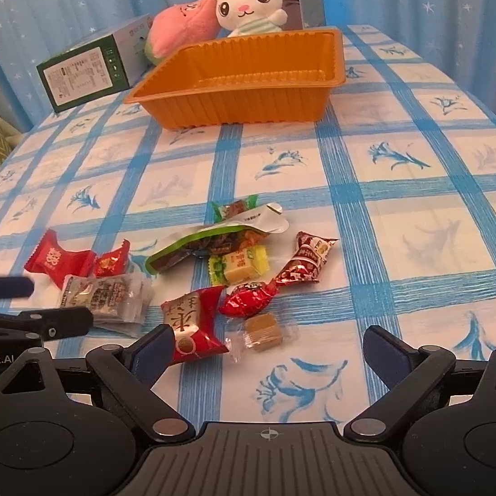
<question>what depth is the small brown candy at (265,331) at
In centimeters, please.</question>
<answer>20.7</answer>
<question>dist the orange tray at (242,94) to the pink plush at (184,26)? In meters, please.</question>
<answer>0.366</answer>
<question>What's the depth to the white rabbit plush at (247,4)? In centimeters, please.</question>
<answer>46.6</answer>
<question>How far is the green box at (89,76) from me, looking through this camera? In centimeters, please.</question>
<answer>55.0</answer>
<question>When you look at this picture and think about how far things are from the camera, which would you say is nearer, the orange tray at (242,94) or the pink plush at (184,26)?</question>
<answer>orange tray</answer>
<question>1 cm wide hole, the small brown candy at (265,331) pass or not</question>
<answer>No</answer>
